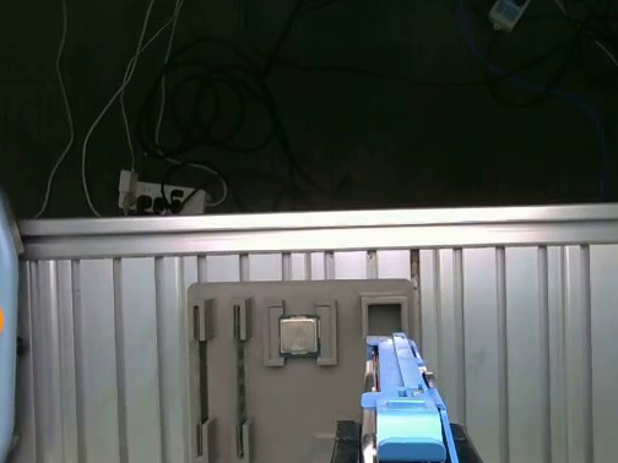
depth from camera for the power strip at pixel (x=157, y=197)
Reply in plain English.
That's 127.5 cm.
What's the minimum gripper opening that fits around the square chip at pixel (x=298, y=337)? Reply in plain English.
Something like 3.4 cm.
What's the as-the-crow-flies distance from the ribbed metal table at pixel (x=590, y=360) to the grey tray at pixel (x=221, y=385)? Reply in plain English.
Close to 34.5 cm.
